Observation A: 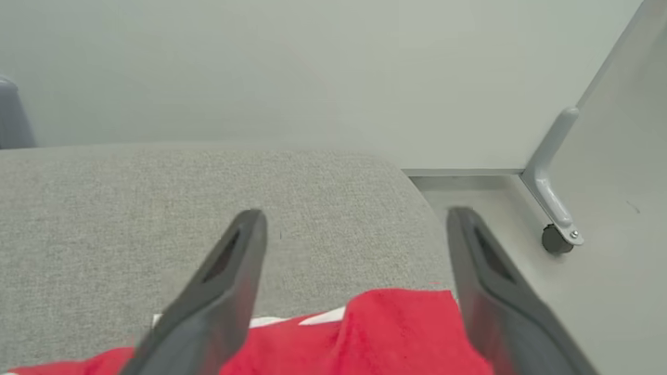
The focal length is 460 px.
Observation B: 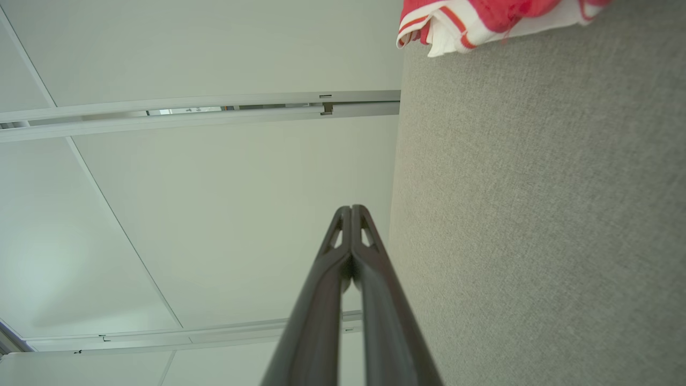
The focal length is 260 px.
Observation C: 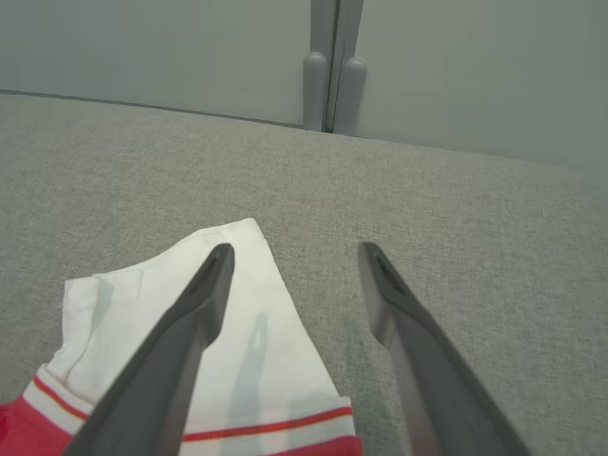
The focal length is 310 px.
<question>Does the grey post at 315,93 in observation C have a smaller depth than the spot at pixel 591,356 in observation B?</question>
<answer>No</answer>
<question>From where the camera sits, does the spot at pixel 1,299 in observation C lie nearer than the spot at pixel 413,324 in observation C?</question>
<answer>No</answer>
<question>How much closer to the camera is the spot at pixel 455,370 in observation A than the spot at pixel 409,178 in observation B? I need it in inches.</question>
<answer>6.8 inches</answer>
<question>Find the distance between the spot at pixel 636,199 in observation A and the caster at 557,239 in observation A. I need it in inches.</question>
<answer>16.8 inches</answer>
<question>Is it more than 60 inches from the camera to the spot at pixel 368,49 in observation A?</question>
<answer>No</answer>
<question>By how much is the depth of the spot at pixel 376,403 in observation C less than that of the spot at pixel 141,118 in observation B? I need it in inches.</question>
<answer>22.6 inches</answer>
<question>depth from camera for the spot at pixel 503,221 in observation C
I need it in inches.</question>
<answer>8.8 inches</answer>
